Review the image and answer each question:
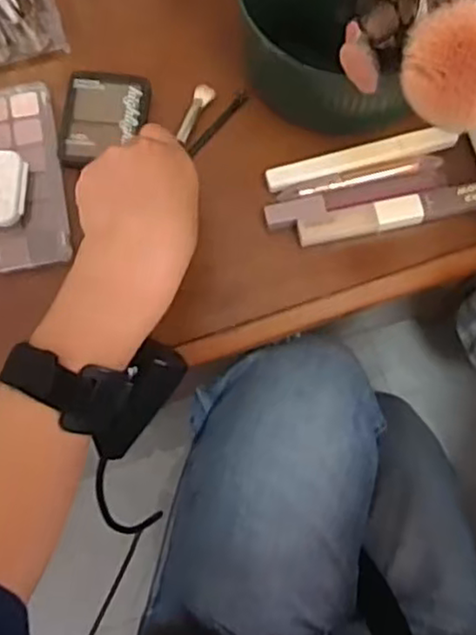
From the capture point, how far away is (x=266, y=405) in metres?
0.575

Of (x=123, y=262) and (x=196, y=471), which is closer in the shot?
(x=123, y=262)

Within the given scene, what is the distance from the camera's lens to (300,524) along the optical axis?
564 mm

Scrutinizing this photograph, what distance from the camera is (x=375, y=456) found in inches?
23.85

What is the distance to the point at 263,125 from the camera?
48.1 cm

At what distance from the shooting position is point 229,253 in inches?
18.18

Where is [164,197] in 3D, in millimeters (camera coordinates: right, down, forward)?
(-41, -67, 384)

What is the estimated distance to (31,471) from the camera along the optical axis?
369mm

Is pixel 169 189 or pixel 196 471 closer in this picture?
pixel 169 189

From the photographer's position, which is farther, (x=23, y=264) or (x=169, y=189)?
(x=23, y=264)

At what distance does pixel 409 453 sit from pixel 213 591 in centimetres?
29.8

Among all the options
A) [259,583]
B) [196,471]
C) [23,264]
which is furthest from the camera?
[196,471]

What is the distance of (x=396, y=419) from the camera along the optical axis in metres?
0.804

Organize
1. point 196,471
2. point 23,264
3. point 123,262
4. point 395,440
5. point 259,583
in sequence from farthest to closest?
1. point 395,440
2. point 196,471
3. point 259,583
4. point 23,264
5. point 123,262

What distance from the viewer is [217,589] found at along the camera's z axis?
0.559 metres

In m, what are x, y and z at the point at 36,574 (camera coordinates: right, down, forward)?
(-0.106, 0.135, 0.377)

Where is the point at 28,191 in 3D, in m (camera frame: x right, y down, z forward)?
(-0.141, -0.085, 0.463)

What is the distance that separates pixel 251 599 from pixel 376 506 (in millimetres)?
219

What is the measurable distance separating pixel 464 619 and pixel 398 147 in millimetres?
421

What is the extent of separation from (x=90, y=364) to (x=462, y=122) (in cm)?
21.9

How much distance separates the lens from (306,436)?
1.855 ft

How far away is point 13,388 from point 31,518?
69 mm

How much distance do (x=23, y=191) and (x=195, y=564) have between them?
0.328 meters
